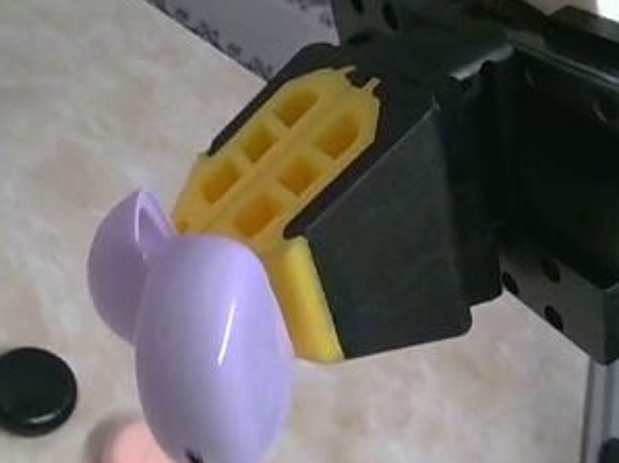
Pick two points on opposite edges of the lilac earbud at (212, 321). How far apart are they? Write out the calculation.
True size ≈ 2.7 cm
Edge pixels: (135, 356), (271, 296)
Size in the image = √((271 - 135)² + (356 - 296)²) = 149 px
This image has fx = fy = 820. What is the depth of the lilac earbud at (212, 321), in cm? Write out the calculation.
Depth = focal length · true size / size in the image = 820 · 2.7 / 149 = 14.9 cm
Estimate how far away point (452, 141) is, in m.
0.17
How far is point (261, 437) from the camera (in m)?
0.15
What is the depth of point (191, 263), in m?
0.14
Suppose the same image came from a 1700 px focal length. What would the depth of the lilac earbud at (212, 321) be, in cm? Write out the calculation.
Depth = focal length · true size / size in the image = 1700 · 2.7 / 149 = 30.8 cm
